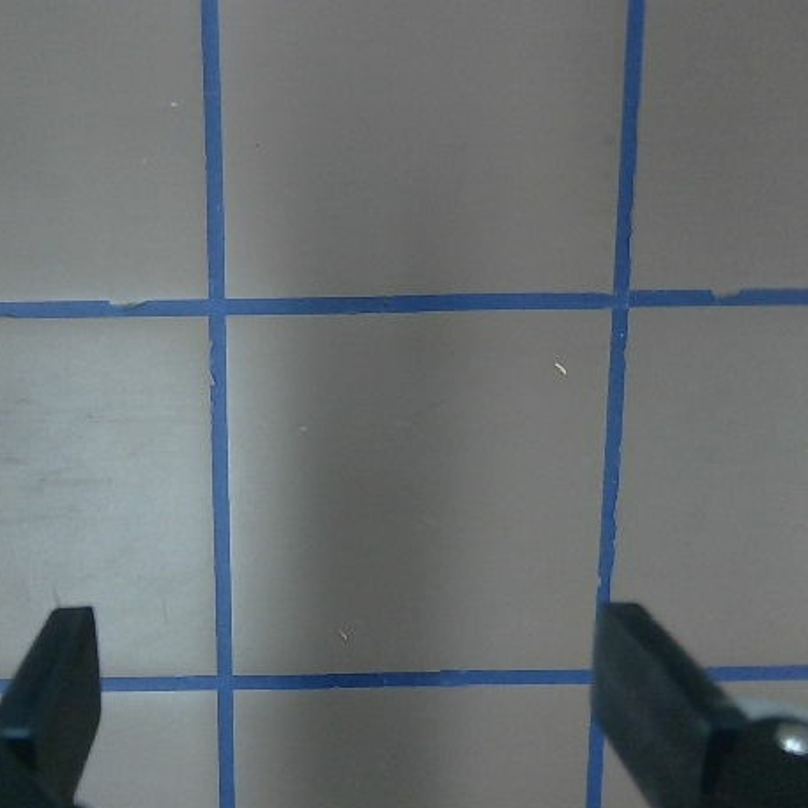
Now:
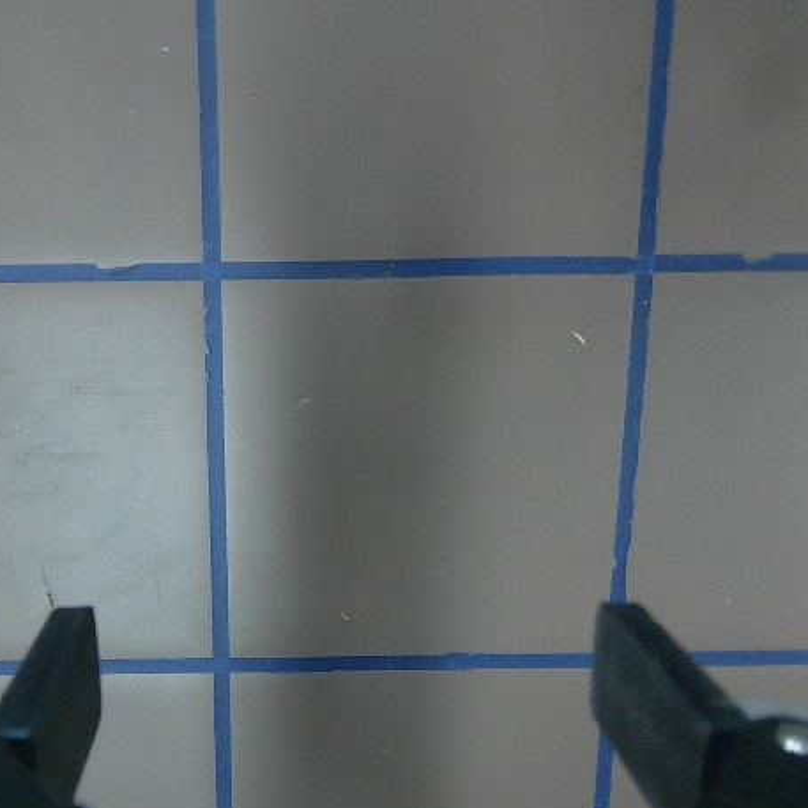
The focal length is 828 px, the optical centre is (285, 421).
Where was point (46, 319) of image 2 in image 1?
[61, 352]
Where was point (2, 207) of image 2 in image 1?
[22, 249]
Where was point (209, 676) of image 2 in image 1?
[213, 693]
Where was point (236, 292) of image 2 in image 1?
[238, 327]
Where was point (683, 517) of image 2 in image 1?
[663, 537]
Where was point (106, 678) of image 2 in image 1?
[114, 694]
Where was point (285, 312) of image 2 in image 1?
[285, 345]
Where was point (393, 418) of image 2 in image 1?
[387, 444]
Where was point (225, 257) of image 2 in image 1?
[228, 294]
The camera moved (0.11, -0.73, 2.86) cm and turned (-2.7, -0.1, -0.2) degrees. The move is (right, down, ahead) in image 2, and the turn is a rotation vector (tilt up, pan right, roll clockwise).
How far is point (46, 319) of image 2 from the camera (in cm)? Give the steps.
Same point in image 1: (61, 352)
Lens distortion: small
With the camera's turn undone = (61, 352) rotated by (2.7, 0.1, 0.2) degrees = (62, 312)
Parallax in x = 62 − 46 = 16 px
Pixels from centre = 62 − 285 = -223 px
Depth = (focal length × move right − pixels from centre × move ahead) / parallax = (828 × 0.11 − (-223) × 2.86) / 16 = (91.08 − (-637.78)) / 16 = 728.86 / 16 = 45.6 cm
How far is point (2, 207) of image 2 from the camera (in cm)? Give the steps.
Same point in image 1: (22, 249)
Lens distortion: small
With the camera's turn undone = (22, 249) rotated by (2.7, 0.1, 0.2) degrees = (21, 207)
Parallax in x = 21 − 2 = 19 px
Pixels from centre = 21 − 285 = -264 px
Depth = (focal length × move right − pixels from centre × move ahead) / parallax = (828 × 0.11 − (-264) × 2.86) / 19 = (91.08 − (-755.04)) / 19 = 846.12 / 19 = 44.5 cm
